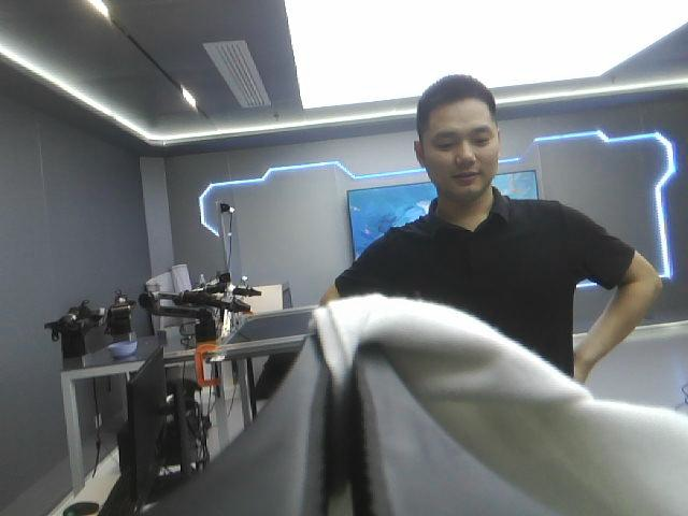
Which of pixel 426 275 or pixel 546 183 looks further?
pixel 546 183

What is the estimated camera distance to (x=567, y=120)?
4.698 metres

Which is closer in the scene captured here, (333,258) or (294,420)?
(294,420)

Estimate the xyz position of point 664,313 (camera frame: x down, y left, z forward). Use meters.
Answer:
(0.695, -2.759, 4.561)

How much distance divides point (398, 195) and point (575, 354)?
3.615 m

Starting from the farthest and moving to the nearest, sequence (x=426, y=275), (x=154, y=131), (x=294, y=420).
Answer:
(x=154, y=131), (x=426, y=275), (x=294, y=420)

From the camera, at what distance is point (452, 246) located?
1.073 metres

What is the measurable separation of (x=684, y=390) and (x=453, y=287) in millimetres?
3604

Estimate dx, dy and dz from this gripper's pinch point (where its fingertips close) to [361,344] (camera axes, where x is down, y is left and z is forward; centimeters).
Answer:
(-0.8, -0.3, -1.1)

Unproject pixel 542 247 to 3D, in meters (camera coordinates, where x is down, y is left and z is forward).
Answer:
(0.032, -0.397, 1.046)

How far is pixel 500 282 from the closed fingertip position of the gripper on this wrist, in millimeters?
976

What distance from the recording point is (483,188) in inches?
41.18

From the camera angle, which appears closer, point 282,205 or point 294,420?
point 294,420

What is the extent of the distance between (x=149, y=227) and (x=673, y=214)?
4575 millimetres

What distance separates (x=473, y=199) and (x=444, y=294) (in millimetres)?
197

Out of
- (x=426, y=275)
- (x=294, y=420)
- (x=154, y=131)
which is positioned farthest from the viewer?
(x=154, y=131)

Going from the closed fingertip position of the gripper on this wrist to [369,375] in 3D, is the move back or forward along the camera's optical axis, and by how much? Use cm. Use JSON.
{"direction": "back", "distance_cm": 2.5}

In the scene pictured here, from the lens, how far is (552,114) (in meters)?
4.708

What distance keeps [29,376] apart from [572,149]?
4356mm

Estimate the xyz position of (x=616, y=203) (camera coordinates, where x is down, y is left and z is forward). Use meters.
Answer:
(-0.239, -2.369, 4.593)

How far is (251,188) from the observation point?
15.862ft

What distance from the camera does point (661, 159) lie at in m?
4.621

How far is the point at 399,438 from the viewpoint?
0.076 m

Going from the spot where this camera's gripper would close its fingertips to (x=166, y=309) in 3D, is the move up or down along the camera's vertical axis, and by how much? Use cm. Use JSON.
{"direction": "down", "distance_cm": 35.5}

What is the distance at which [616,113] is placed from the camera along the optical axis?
4.690 metres

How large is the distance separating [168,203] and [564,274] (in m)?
4.330

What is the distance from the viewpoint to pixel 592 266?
1059 millimetres
